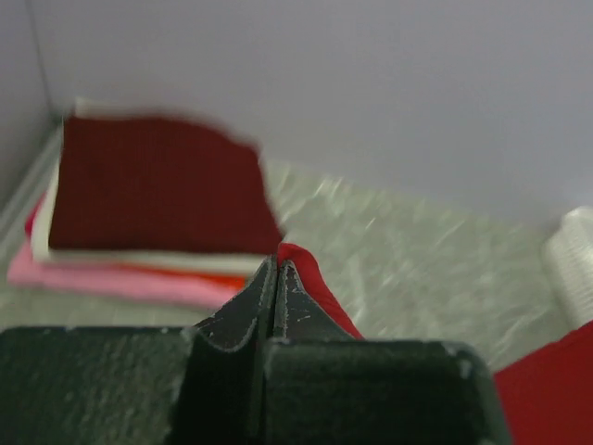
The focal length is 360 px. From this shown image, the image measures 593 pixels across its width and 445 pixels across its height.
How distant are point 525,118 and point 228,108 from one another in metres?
0.481

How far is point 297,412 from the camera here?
29mm

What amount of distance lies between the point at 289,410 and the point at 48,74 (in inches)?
27.00

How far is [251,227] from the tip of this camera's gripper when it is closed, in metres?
0.300

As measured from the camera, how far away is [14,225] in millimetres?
469

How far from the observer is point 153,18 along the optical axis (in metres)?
0.480

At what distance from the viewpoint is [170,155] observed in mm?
459

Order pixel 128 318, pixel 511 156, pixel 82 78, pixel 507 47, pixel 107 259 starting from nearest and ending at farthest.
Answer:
pixel 107 259, pixel 128 318, pixel 507 47, pixel 82 78, pixel 511 156

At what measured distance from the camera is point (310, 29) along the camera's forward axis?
0.483 m

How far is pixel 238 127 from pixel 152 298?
321 millimetres

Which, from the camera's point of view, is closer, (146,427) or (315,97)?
(146,427)

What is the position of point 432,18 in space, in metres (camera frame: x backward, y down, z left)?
(-0.466, -0.268, -0.178)

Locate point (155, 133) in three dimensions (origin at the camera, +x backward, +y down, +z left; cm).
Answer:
(-47.1, -11.9, 18.3)

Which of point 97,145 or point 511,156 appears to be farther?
point 511,156

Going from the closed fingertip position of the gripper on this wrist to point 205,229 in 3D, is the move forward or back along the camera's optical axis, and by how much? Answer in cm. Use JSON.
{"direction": "forward", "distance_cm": 26.3}

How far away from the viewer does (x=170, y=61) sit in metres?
0.528

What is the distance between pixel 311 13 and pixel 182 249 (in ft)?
1.124

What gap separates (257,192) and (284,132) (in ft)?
0.586

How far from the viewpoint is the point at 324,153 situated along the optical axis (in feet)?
2.136

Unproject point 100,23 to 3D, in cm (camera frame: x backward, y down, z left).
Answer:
(-48.9, -27.4, 26.5)

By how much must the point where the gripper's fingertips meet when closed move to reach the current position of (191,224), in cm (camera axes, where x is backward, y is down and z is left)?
(-25.9, -1.8, 11.1)

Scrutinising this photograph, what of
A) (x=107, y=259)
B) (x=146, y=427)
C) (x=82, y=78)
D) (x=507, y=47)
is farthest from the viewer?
(x=82, y=78)

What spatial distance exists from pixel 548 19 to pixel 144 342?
2.011ft

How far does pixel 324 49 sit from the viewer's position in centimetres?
50.5

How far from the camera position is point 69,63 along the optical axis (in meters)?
0.536

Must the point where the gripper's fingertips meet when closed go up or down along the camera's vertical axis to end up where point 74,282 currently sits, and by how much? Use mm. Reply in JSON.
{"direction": "down", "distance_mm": 49}

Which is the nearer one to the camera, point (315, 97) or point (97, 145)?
point (97, 145)
